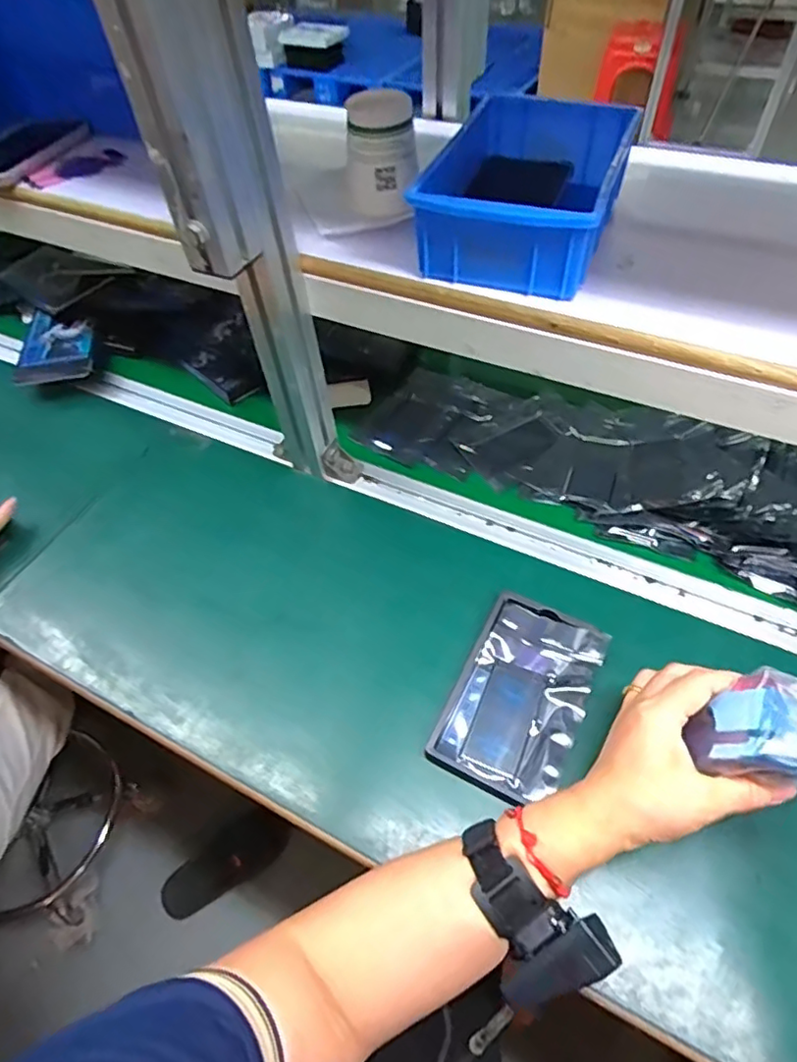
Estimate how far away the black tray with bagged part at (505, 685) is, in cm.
47.8
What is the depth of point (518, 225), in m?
0.429
